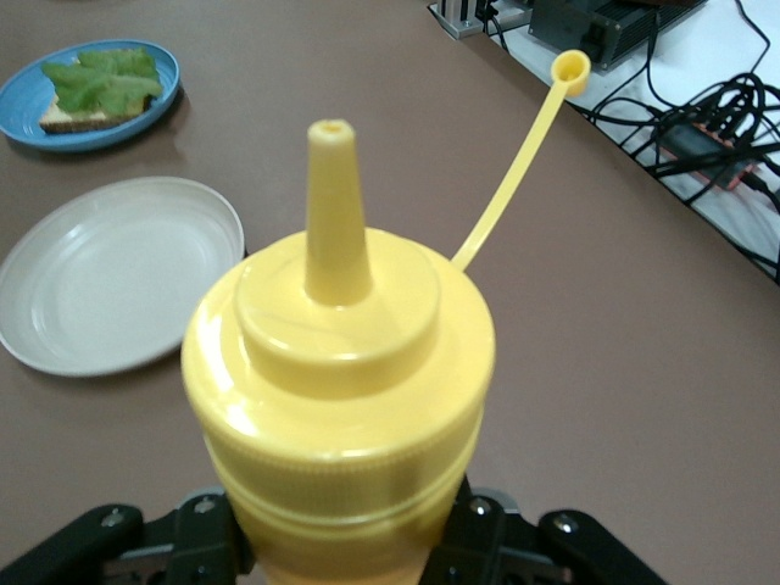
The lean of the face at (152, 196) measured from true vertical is 61 degrees.
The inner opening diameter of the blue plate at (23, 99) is 189 millimetres.
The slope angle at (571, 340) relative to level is 0 degrees.
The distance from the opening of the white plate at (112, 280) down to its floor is 20 millimetres.
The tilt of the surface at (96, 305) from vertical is 90 degrees.
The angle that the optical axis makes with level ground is 56 degrees.
